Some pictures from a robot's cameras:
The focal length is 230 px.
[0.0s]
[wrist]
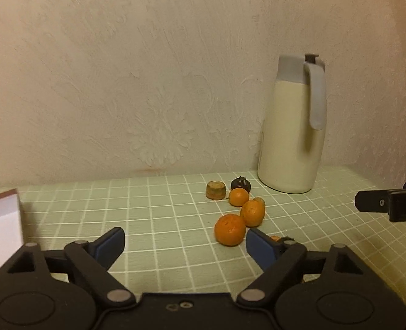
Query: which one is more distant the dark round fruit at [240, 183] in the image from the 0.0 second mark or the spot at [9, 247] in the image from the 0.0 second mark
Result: dark round fruit at [240, 183] in the image from the 0.0 second mark
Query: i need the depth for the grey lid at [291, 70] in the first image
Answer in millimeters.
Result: 362
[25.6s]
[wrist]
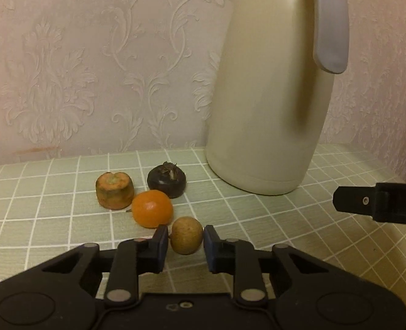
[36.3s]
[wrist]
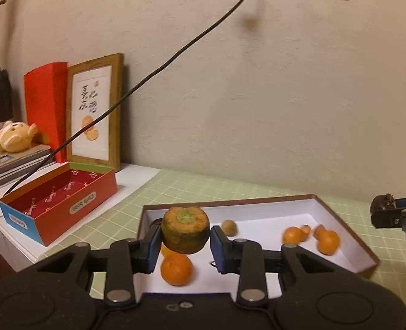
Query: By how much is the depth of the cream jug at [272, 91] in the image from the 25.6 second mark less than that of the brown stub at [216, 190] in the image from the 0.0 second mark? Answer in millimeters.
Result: 204
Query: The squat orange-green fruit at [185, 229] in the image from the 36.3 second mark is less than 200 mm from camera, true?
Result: Yes.
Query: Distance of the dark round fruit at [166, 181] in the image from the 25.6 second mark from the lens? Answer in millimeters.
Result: 210
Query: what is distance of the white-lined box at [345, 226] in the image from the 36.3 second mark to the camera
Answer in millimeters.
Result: 312
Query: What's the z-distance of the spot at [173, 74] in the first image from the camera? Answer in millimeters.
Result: 418
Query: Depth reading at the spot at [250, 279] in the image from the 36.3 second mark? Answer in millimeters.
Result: 69
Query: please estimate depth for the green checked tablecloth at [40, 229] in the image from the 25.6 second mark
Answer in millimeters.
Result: 152
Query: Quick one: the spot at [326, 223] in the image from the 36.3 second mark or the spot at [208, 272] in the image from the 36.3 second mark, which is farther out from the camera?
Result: spot at [326, 223] in the image from the 36.3 second mark
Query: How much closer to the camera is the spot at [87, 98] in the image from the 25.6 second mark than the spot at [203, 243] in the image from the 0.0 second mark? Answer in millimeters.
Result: 46
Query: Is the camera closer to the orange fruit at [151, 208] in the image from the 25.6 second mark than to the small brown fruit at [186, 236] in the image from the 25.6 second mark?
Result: No.
